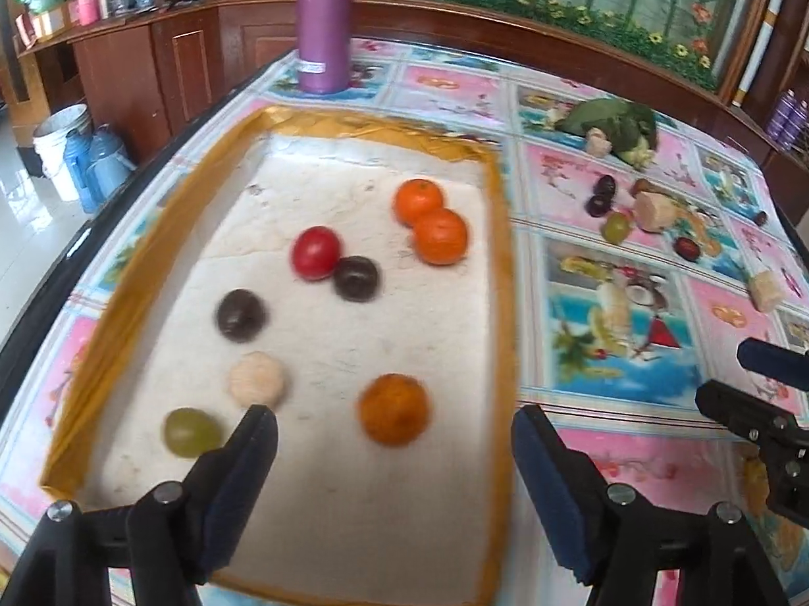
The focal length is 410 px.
Does moving the green grape at pixel (191,433) to the image centre require decreasing its x-coordinate? No
Considering only the pale round fruit at pixel (259,378) and the tall purple bottle at pixel (326,3), is the tall purple bottle at pixel (326,3) in the background or the foreground? The background
If the camera were level and pointing due south, would the pale round fruit at pixel (259,378) be toward the west or east? East
If things can only be pushed leftward in the camera's view, which of the tall purple bottle at pixel (326,3) or the green grape at pixel (191,433) should be pushed to widen the gap between them? The green grape
